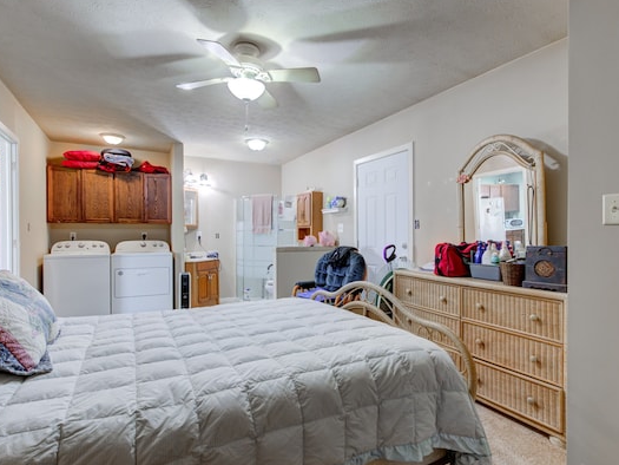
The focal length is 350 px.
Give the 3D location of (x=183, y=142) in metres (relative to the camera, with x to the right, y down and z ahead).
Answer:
(-1.77, -1.27, 4.97)

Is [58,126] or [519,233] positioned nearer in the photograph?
[519,233]

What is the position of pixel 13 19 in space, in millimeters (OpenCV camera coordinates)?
(-1761, -1270, 2156)

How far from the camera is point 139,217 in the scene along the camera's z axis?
512 cm

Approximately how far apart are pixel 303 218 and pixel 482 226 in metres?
3.12

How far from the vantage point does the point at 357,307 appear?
2.97 metres

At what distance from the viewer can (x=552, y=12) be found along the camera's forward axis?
1992 millimetres

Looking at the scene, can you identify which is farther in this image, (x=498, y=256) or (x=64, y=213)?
(x=64, y=213)

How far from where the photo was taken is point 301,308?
88.0 inches

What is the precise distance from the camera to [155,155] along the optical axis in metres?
5.54

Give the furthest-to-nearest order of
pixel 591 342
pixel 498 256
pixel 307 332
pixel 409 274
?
1. pixel 409 274
2. pixel 498 256
3. pixel 307 332
4. pixel 591 342

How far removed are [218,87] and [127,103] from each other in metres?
1.03

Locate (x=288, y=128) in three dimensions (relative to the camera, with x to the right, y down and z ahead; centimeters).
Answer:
(-25, -129, 431)

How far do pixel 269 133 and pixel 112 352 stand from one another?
3594mm

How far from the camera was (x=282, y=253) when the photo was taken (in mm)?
4412

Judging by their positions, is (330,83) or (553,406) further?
(330,83)

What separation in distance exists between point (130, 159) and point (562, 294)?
5.24 meters

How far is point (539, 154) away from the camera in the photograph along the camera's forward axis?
7.62 ft

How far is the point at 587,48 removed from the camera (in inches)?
51.1

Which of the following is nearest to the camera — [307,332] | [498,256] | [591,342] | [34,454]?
[34,454]

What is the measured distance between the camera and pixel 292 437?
111 centimetres

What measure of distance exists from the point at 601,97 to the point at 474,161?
5.25 ft

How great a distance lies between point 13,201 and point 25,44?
1.71 metres
